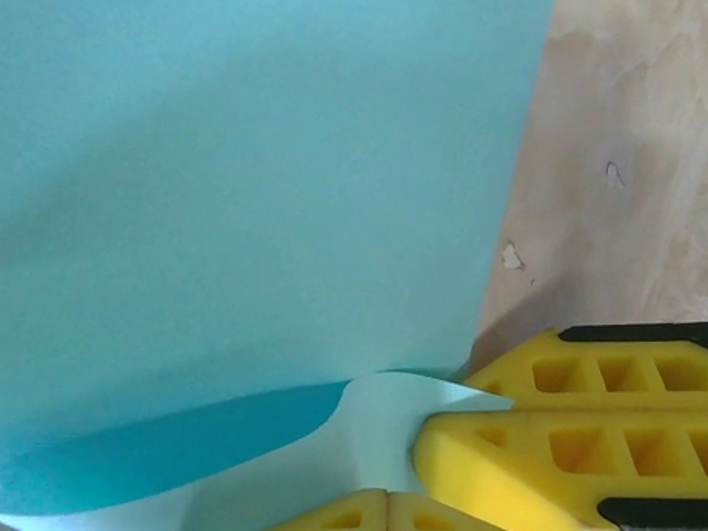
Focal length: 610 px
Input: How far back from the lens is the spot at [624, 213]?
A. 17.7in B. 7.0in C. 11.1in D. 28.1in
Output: B
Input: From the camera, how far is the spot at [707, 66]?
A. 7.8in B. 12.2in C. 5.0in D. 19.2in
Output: A
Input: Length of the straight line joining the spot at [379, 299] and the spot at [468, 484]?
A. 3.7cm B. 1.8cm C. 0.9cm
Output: A
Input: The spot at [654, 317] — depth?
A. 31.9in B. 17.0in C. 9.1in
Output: C
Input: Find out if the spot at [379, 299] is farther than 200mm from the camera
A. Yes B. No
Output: B
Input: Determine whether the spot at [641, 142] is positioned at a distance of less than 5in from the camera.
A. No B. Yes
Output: A
